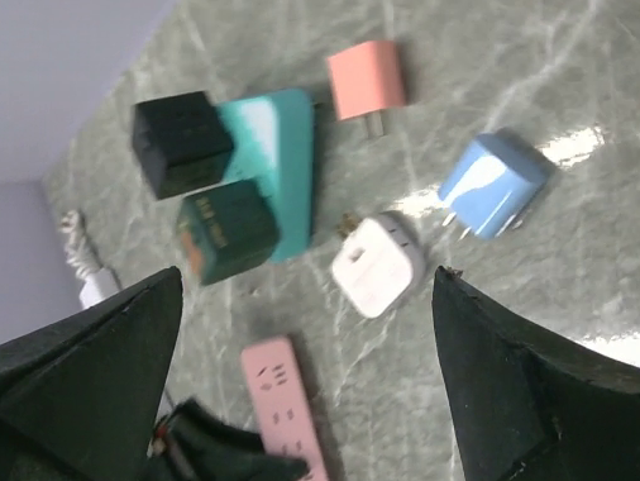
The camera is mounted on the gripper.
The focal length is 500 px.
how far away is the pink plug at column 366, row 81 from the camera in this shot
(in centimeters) 30.4 cm
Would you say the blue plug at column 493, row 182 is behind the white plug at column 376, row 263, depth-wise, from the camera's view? no
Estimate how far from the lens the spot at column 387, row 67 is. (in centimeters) 30.3 cm
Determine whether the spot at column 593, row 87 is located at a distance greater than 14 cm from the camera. yes
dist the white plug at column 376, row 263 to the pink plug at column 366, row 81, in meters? 0.122 m
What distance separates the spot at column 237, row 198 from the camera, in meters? 0.368 m
